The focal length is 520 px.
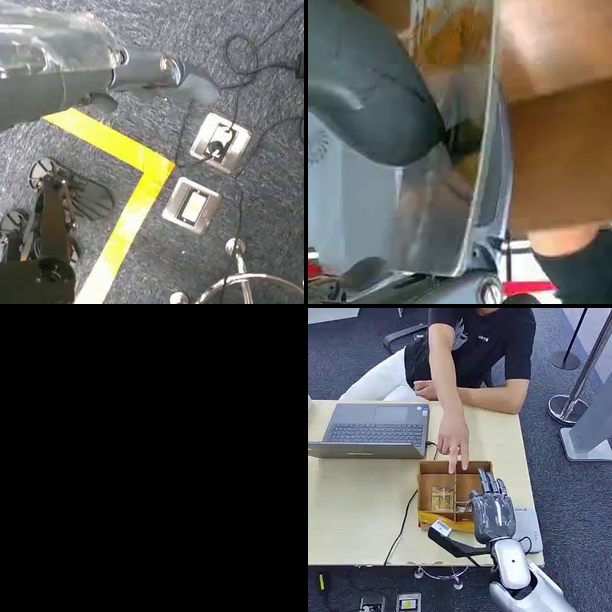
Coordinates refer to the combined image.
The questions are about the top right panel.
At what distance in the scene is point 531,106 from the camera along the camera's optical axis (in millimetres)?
241

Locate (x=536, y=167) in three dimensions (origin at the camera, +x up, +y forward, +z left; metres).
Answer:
(-0.007, 0.231, -0.033)

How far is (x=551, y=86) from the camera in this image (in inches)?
9.25

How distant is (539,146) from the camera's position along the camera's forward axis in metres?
0.233

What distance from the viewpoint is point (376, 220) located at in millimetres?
1249

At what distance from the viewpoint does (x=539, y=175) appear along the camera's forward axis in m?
0.229

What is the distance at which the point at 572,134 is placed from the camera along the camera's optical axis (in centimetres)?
22.6

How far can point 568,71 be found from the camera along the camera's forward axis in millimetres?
227

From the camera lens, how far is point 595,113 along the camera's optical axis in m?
0.224

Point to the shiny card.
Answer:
(455,133)
